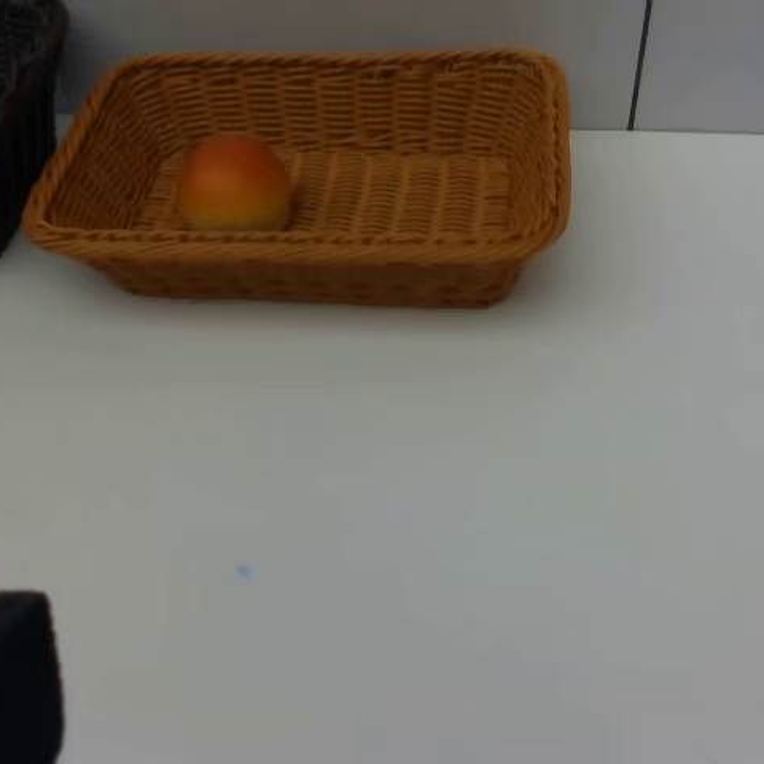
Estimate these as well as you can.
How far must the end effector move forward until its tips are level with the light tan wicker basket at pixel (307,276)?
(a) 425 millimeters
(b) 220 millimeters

a

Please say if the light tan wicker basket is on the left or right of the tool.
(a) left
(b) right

a

